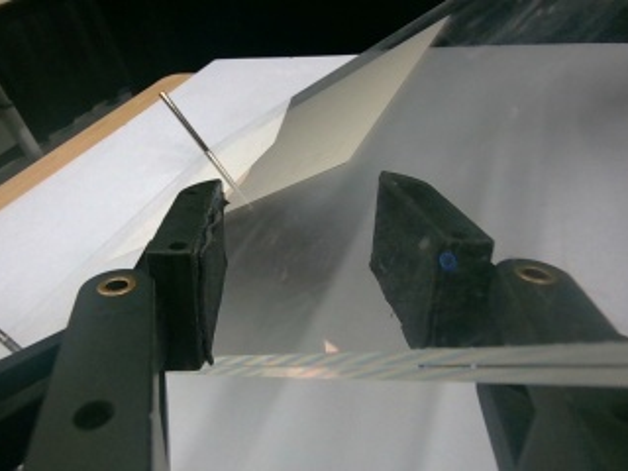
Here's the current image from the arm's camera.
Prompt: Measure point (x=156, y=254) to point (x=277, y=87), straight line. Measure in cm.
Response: 46.0 centimeters.

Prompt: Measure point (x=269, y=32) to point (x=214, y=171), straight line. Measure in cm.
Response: 77.8 centimeters.

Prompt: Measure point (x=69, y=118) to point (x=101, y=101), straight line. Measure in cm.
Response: 25.1 centimeters.

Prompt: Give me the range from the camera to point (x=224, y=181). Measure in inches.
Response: 13.8 inches.

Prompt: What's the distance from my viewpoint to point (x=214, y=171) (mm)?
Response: 365 millimeters.

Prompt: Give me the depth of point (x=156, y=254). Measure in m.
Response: 0.079 meters.

